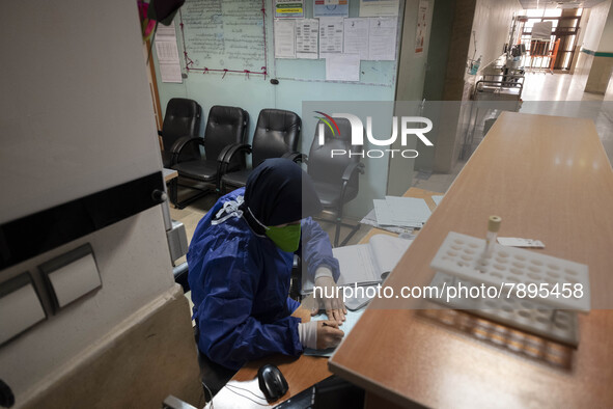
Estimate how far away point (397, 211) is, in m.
1.997
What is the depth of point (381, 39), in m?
2.955
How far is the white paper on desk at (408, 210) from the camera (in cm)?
211.5
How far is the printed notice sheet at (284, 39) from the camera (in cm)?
333.2
